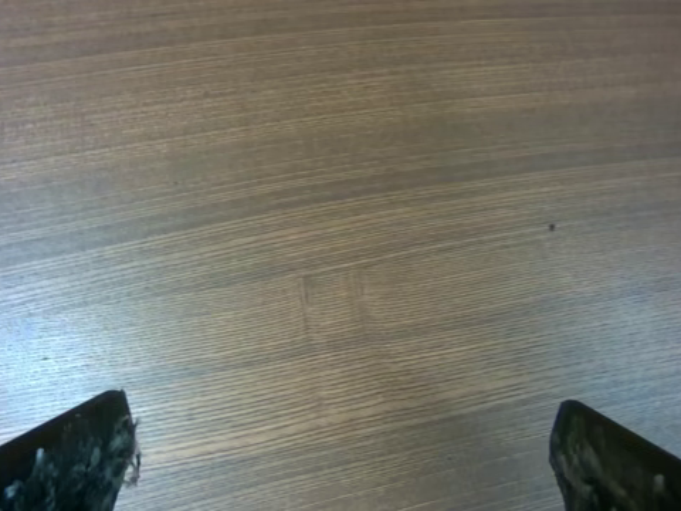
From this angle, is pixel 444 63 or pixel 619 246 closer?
pixel 619 246

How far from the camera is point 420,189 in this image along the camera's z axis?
323 mm

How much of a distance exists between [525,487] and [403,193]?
0.666 ft

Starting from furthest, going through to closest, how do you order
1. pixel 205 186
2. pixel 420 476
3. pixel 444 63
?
pixel 444 63 → pixel 205 186 → pixel 420 476

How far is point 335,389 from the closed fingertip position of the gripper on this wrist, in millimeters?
194

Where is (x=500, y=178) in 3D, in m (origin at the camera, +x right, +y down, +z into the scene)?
(0.116, -0.056, 0.332)

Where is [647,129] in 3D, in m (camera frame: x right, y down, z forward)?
(0.243, -0.099, 0.356)

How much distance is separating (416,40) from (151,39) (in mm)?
197

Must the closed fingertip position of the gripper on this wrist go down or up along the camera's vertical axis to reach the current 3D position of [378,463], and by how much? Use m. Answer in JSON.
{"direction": "down", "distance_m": 0.091}

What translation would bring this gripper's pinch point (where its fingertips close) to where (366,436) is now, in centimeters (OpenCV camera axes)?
(1.5, 7.6, 18.3)

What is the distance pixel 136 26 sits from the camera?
13.13 inches

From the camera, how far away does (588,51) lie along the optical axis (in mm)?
370

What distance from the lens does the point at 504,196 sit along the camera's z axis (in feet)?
1.077

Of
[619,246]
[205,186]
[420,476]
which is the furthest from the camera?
[619,246]

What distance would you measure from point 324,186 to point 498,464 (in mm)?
210

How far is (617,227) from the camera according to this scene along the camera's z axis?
0.331 metres

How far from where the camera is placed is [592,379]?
300 millimetres

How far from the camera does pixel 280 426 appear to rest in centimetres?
27.4

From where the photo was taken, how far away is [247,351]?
0.930 ft

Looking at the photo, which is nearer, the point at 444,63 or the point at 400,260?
the point at 400,260

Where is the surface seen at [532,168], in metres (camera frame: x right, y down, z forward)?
(0.142, -0.065, 0.337)

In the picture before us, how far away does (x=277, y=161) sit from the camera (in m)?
0.318

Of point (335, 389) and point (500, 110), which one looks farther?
point (500, 110)

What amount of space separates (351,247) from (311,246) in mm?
26

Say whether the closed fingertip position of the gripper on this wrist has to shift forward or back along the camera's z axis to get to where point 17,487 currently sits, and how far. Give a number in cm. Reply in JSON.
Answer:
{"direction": "back", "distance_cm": 3.1}

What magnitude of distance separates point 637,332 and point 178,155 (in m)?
0.337

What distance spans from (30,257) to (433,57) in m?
0.312
